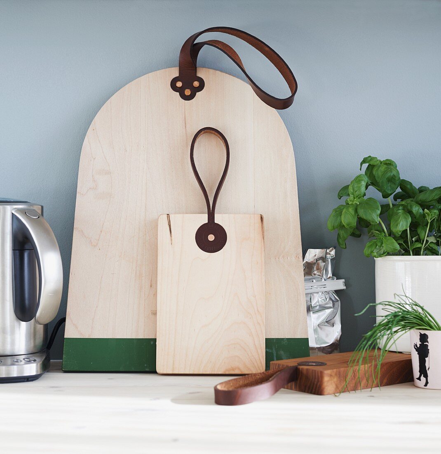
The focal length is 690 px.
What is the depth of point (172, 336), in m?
1.061
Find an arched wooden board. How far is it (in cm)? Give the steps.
Position in the image: (167, 184)
Endpoints: (99, 370), (237, 79)
Apparent size = √((237 - 99)² + (370 - 79)²) = 322 px
True size ≈ 52.1 cm
Depth = focal length × true size / apparent size = 690 × 52.1 / 322 = 111.6 cm
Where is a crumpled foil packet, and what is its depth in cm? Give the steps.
Position in the image: (322, 303)
Endpoints: (317, 249), (326, 353)
Apparent size = √((326 - 317)² + (353 - 249)²) = 104 px
True size ≈ 17.2 cm
Depth = focal length × true size / apparent size = 690 × 17.2 / 104 = 114.1 cm
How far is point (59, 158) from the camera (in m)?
1.187
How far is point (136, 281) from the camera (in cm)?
110.1
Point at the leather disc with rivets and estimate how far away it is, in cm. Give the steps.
Position in the image: (210, 237)
Endpoints: (195, 239), (226, 236)
Apparent size = √((226 - 195)² + (239 - 236)²) = 31 px
True size ≈ 4.9 cm
Depth = focal length × true size / apparent size = 690 × 4.9 / 31 = 109.1 cm
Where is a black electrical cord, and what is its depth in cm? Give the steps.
Position in the image: (55, 332)
Endpoints: (47, 348), (62, 317)
Apparent size = √((62 - 47)² + (348 - 317)²) = 34 px
True size ≈ 5.8 cm
Depth = focal length × true size / apparent size = 690 × 5.8 / 34 = 117.7 cm
